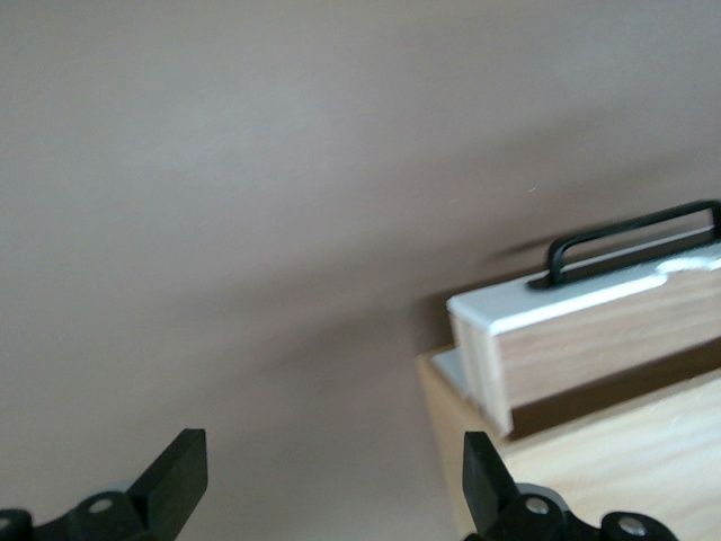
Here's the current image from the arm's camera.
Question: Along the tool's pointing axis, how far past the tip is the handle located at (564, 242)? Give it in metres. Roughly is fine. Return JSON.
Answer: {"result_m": 0.20}

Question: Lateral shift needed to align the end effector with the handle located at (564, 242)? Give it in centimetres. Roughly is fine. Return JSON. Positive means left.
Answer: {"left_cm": -17}

